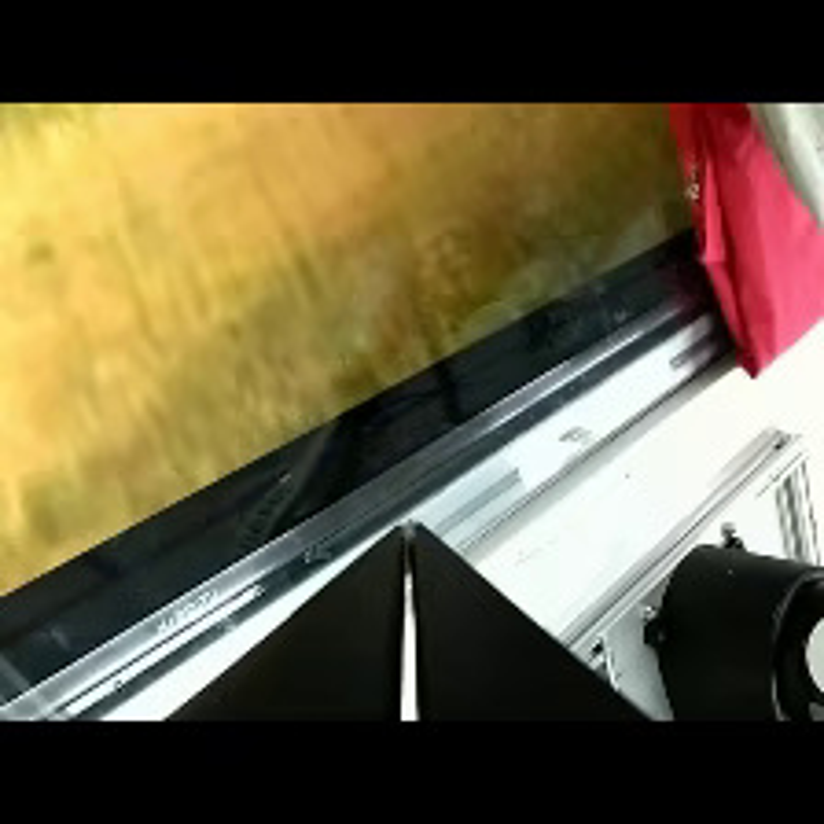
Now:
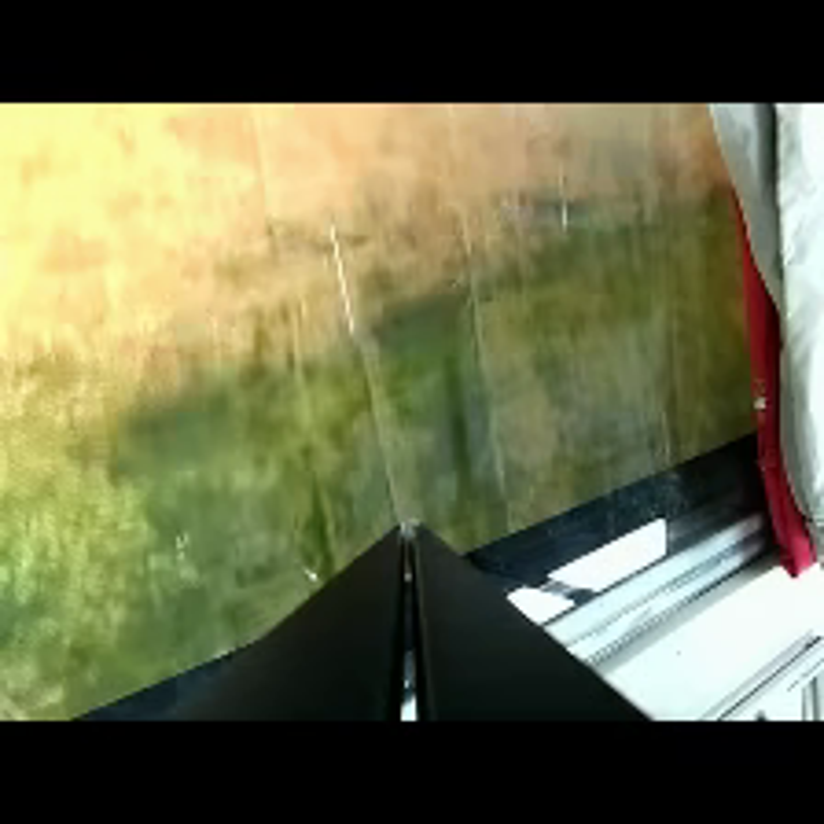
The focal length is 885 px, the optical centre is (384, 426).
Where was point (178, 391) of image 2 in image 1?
out of view
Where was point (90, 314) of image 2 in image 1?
out of view
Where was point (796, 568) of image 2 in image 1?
[755, 367]
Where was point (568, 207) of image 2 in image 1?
out of view
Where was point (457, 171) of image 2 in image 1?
out of view
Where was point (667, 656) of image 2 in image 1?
[617, 481]
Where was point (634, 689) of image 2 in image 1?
[583, 521]
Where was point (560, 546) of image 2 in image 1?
[474, 382]
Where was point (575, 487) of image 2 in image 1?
[481, 314]
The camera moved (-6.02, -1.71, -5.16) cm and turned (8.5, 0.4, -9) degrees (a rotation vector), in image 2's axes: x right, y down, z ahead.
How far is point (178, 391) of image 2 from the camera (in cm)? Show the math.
In image 1: out of view, so can't triangulate
Depth ≈ 34.4 cm
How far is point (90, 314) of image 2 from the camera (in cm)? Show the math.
In image 1: out of view, so can't triangulate
Depth ≈ 31.9 cm
